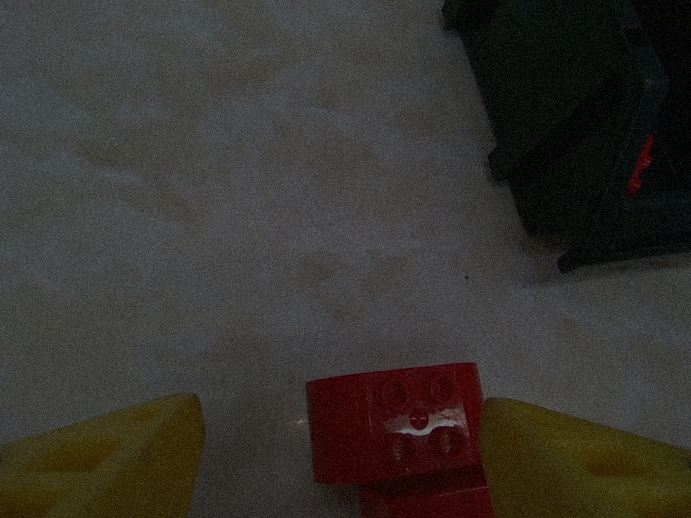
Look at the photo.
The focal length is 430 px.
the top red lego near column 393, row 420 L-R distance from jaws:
1.6 cm right
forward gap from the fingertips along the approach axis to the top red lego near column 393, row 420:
2.6 cm
